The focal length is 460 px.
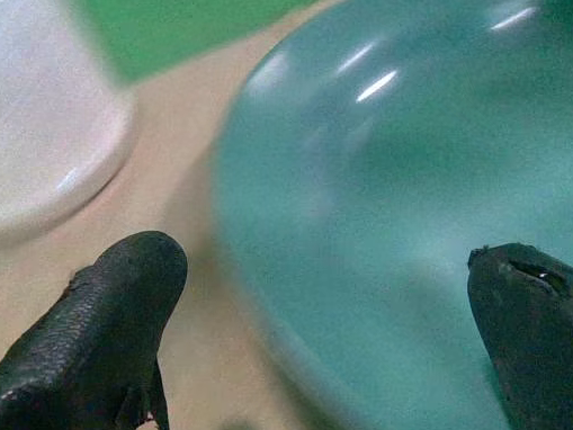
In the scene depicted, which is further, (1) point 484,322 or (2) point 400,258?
(2) point 400,258

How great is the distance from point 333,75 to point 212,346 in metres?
0.117

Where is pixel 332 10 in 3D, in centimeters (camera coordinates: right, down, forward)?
(1.9, -8.5, 19.1)

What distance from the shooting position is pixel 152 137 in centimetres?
24.9

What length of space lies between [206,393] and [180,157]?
0.422ft

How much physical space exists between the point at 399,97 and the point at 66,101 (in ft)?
0.459

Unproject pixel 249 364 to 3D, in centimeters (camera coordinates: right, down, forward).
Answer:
(-1.1, 4.6, 14.2)

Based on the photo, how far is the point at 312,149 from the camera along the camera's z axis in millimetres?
177

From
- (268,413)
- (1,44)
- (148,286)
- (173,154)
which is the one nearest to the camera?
(148,286)

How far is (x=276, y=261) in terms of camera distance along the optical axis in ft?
0.434

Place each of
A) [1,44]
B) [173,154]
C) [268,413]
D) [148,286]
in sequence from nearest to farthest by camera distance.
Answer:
1. [148,286]
2. [268,413]
3. [1,44]
4. [173,154]

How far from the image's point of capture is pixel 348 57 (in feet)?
0.635

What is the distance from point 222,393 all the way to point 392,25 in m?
0.159

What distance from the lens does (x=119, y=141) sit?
224 millimetres

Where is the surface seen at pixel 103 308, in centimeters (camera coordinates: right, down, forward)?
(-2.7, 1.4, 6.8)

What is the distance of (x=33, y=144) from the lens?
185 mm

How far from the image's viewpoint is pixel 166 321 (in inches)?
3.53

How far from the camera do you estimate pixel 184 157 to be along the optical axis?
0.764 feet

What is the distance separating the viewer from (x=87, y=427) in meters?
0.062

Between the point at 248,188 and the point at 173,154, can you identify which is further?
the point at 173,154

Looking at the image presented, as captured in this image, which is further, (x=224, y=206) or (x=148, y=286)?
(x=224, y=206)

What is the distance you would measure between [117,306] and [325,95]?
5.57 inches

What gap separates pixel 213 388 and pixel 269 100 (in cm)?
10.5
